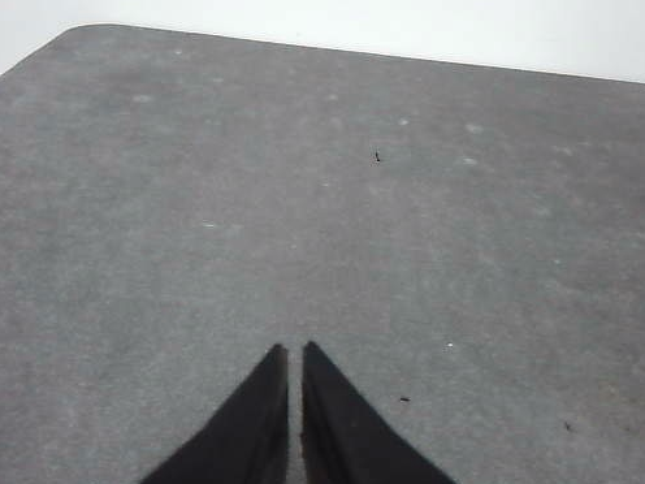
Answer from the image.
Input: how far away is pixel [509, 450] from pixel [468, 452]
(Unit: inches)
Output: It's about 0.7 in.
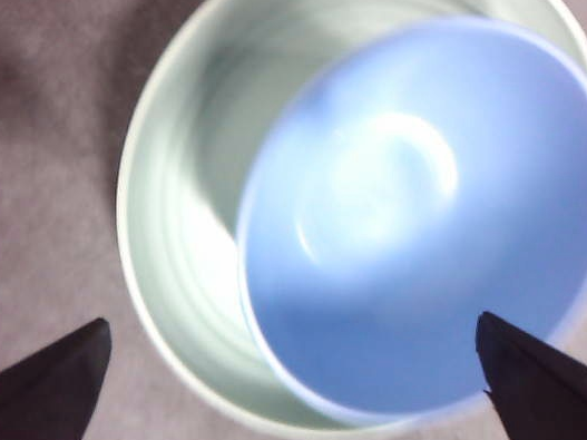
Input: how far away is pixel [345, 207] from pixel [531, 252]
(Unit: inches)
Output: It's about 3.0 in.
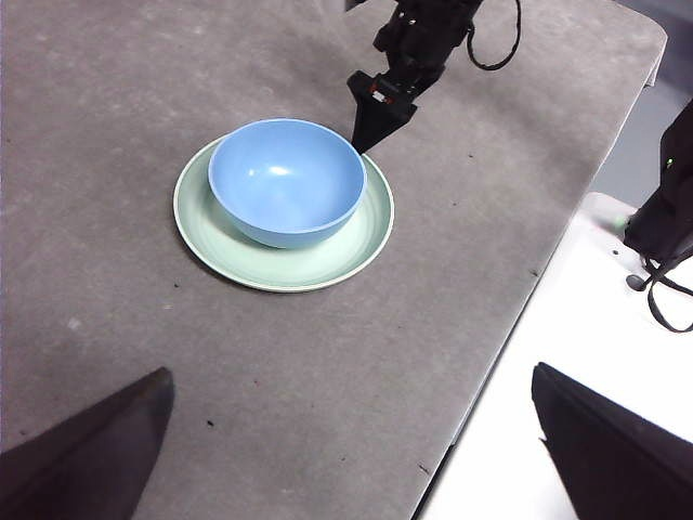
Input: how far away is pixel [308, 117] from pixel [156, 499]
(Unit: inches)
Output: It's about 16.1 in.
